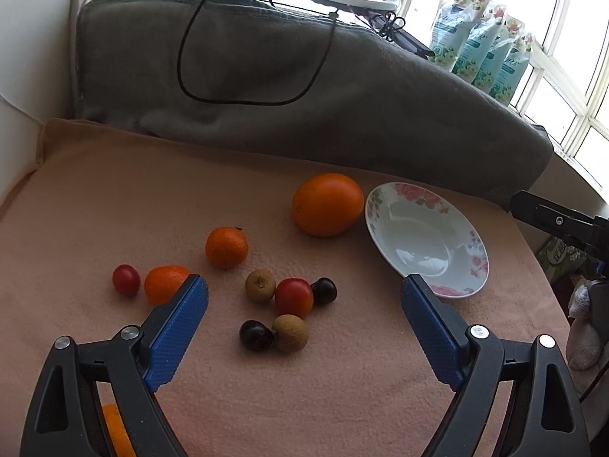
Is the arm more likely to bump nearby things while moving the red tomato at <125, 278> than while moving the large orange at <327, 203>?
Answer:
No.
A puck slides from the floral plate at <419, 231> horizontally toward the right border of the image. Will it go over the image's central vertical line?
Answer:
No.
Holding which one near the lens would still let the robot see more of the scene, the large orange at <327, 203> or the red tomato at <125, 278>?
Answer:
The red tomato.
In pixel coordinates, is x of the red tomato at <125, 278> minus x of the large orange at <327, 203> negative or positive?
Answer:
Negative.
Looking at a see-through print of this image from the printed side, is the red tomato at <125, 278> to the left or right of the large orange at <327, 203>?
Answer:
Left.
Dragging both straight at the camera, does the large orange at <327, 203> reach it before the red tomato at <125, 278>?
Answer:
No.
